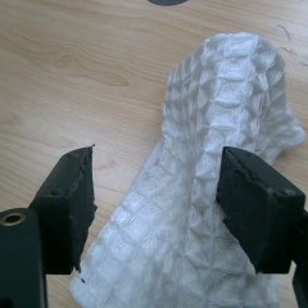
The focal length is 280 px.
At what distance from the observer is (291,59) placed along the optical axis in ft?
0.638

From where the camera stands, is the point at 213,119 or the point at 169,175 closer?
the point at 213,119

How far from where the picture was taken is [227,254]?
0.288 ft

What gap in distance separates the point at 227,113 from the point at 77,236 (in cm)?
6.3

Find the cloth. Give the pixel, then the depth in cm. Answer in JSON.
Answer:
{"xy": [221, 97], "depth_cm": 9.8}

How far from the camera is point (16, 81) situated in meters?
0.211

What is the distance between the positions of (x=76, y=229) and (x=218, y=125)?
0.187 feet

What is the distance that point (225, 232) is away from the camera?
0.294 ft

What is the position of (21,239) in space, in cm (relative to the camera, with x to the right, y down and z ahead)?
(-3.0, 1.9, 6.0)

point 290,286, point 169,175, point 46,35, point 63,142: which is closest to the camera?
point 290,286

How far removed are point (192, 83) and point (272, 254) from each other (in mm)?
73

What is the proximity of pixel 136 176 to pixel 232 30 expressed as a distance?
0.432ft

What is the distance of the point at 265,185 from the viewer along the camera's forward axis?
0.070 m

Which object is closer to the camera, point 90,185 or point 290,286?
point 90,185

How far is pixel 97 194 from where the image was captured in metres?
0.169

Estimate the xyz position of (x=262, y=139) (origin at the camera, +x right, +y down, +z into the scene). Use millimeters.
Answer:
(53, -7, 141)

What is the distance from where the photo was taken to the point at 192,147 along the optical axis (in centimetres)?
11.6

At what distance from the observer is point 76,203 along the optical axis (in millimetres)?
80
